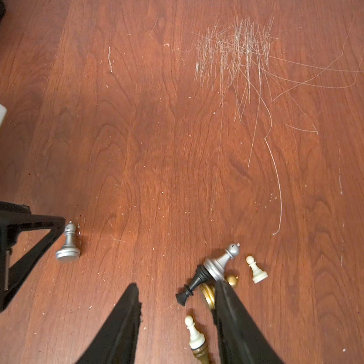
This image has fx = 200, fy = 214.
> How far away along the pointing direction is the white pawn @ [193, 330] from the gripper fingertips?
5.4 centimetres.
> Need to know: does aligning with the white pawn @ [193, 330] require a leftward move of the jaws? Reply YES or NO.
NO.
